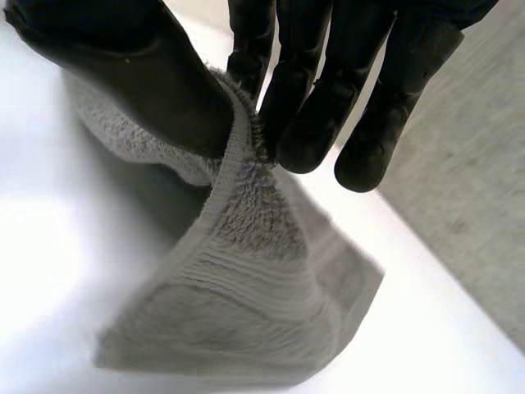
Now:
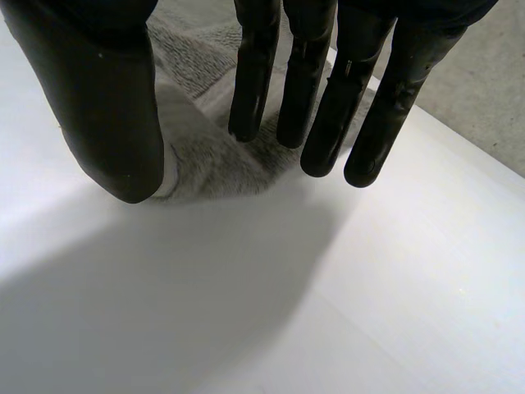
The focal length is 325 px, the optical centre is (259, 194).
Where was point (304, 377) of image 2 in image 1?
out of view
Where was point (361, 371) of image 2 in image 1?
out of view
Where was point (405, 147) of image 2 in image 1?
[421, 314]
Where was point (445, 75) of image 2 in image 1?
[476, 251]
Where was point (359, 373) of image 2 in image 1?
out of view
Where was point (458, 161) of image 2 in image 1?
[471, 338]
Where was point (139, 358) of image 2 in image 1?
out of view
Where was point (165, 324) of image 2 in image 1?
out of view
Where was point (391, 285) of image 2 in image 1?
out of view
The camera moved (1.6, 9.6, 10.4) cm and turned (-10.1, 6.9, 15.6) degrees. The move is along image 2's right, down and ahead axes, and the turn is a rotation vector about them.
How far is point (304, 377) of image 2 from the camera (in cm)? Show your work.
Same point in image 1: out of view, so can't triangulate
Depth by eye: about 23.4 cm
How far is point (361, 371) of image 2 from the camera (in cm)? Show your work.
Same point in image 1: out of view, so can't triangulate
Depth by eye: about 25.4 cm
